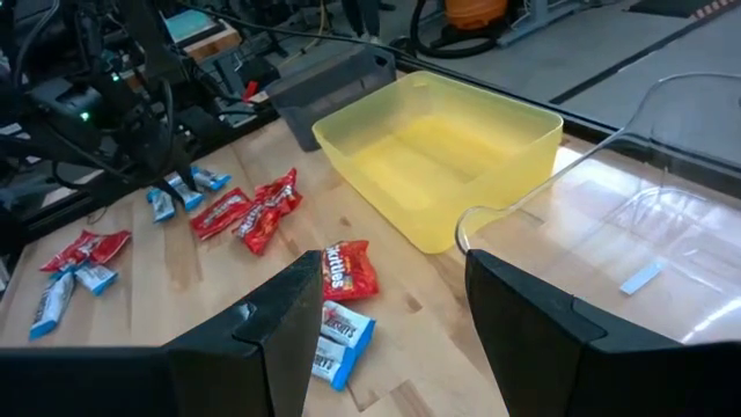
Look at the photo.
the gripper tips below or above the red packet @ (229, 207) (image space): below
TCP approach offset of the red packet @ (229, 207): 34.5cm
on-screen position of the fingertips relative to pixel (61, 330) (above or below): above
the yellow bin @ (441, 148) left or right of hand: right
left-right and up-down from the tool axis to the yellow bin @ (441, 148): 7.8cm to the right, then 4.1cm down
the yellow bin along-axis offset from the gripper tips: 36.4cm
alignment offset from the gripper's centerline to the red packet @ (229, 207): 18.6cm to the left, then 11.2cm down
